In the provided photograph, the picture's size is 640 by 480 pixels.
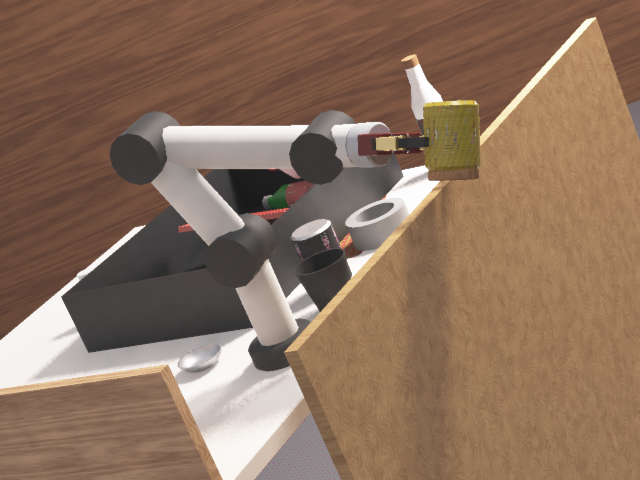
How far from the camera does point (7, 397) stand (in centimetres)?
223.8

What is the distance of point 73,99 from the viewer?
5.33 metres

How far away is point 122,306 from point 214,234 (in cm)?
44.9

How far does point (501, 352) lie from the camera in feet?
7.78

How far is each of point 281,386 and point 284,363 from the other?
0.210 ft

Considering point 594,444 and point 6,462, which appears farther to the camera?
point 594,444

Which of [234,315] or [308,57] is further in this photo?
[308,57]

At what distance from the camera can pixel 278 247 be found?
2.77 metres

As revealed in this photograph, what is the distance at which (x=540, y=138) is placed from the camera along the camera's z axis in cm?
259.3

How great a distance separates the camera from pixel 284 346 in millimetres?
2461

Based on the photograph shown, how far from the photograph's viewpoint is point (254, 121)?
5378 millimetres

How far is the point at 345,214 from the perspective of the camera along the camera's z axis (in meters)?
2.96

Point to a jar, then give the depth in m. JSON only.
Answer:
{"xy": [452, 140], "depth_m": 2.209}

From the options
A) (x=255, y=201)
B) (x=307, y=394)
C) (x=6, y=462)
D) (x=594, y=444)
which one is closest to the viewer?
(x=307, y=394)

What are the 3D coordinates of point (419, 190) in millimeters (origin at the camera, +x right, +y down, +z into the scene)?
(191, -95, 3025)

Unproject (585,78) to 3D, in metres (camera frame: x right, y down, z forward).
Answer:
(0.467, -0.284, 2.776)

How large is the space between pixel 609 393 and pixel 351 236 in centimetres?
53.9

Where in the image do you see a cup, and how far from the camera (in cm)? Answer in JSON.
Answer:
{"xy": [323, 275], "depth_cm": 257.0}

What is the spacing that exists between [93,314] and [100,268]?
0.13 metres
